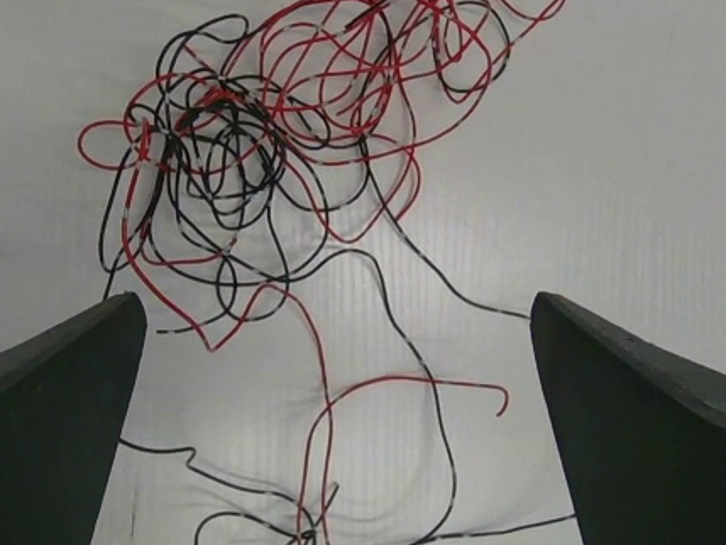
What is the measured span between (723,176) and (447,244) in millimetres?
155

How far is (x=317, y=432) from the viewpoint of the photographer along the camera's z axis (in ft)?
0.967

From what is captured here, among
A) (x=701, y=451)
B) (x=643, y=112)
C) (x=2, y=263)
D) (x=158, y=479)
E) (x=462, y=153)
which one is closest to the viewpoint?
(x=701, y=451)

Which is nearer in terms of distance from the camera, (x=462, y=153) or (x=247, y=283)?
(x=247, y=283)

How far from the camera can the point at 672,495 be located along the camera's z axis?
0.089m

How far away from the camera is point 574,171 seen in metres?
0.318

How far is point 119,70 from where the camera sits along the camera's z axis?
263 mm

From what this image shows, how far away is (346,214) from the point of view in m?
0.291

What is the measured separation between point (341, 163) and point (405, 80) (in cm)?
4.9

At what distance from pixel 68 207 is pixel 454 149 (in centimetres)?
17.0

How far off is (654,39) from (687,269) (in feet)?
0.383

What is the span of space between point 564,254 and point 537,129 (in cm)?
6.1

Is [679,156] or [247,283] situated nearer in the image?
[247,283]

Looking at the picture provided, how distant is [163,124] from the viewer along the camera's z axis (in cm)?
26.6

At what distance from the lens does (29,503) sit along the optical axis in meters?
0.095

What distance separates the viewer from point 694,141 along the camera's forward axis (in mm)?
334

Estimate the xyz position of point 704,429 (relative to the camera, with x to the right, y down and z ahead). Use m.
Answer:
(0.040, 0.019, 0.080)

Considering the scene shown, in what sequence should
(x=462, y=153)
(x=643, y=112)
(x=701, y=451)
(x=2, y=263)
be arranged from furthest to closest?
1. (x=643, y=112)
2. (x=462, y=153)
3. (x=2, y=263)
4. (x=701, y=451)

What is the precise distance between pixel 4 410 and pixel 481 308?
0.245m

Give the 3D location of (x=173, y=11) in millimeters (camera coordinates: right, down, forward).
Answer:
(-81, -110, 267)

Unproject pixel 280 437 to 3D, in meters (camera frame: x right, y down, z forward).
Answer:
(-0.038, 0.073, 0.290)

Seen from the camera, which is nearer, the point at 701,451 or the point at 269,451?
the point at 701,451

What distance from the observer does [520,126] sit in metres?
0.310
